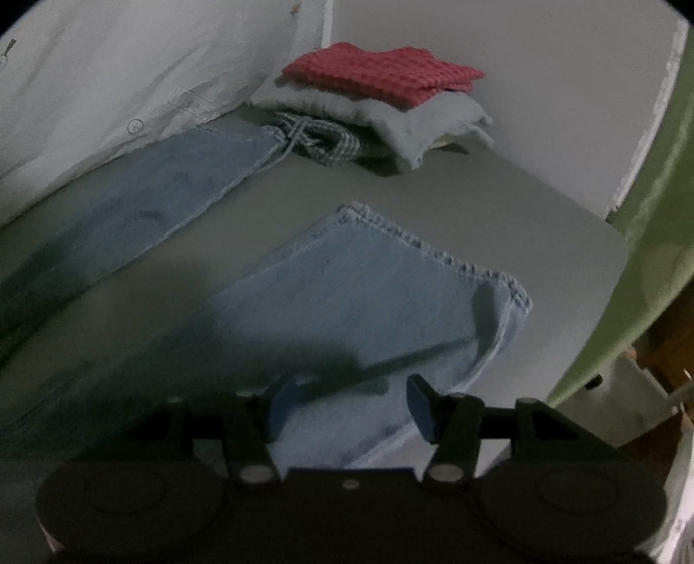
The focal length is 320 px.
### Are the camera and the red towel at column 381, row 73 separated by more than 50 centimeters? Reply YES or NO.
NO

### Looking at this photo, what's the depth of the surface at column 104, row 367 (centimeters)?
19.0 centimeters

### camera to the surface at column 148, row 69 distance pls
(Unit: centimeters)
33.5 centimeters

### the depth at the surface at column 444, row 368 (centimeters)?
21.9 centimeters

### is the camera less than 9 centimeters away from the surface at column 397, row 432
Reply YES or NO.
NO

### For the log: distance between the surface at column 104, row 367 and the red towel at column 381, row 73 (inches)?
16.8 inches

